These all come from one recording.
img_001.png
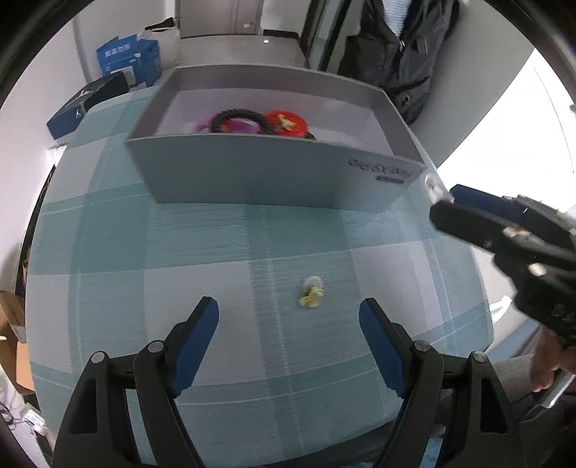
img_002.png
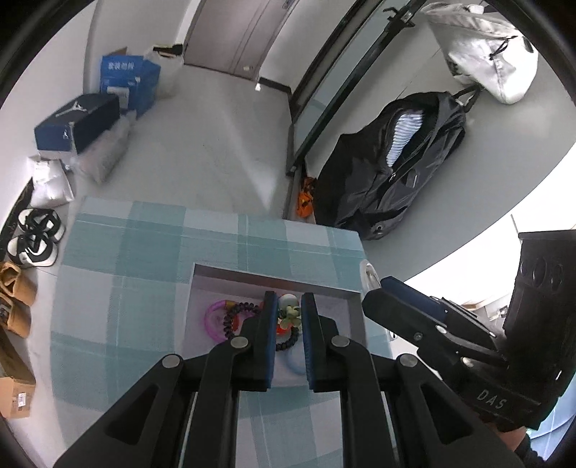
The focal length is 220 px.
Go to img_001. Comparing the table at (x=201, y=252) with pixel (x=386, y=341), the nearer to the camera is pixel (x=386, y=341).
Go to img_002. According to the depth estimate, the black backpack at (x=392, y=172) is 402 millimeters from the camera.
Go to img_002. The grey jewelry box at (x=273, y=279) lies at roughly 200 millimeters from the camera.
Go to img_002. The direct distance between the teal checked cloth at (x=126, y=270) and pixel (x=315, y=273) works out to 238 millimeters.
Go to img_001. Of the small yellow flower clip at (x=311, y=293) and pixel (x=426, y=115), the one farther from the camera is pixel (x=426, y=115).
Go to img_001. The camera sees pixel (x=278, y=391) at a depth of 110 millimeters.
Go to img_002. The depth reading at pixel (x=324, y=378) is 65 millimeters.
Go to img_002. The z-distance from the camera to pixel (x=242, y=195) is 909 millimeters.
